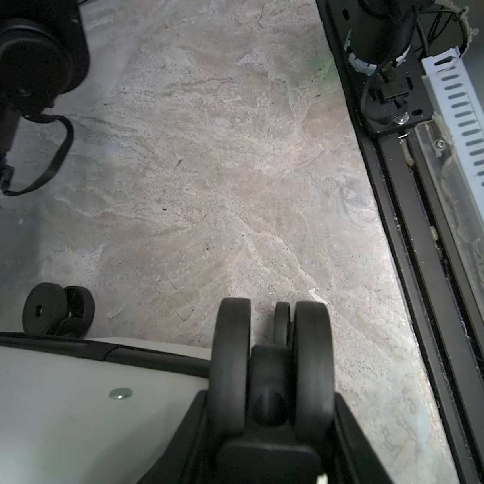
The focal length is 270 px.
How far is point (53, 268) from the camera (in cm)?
34.8
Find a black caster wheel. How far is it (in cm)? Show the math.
Location: (312, 338)
Opposite edges: (296, 373), (334, 372)
Size in pixels = √((334 - 296)² + (373 - 372)²) = 38 px
Physical size ≈ 1.1 cm
Distance = focal length · physical size / size in pixels = 270 · 1.1 / 38 = 7.8 cm
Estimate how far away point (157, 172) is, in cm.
34.6
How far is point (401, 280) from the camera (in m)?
0.277
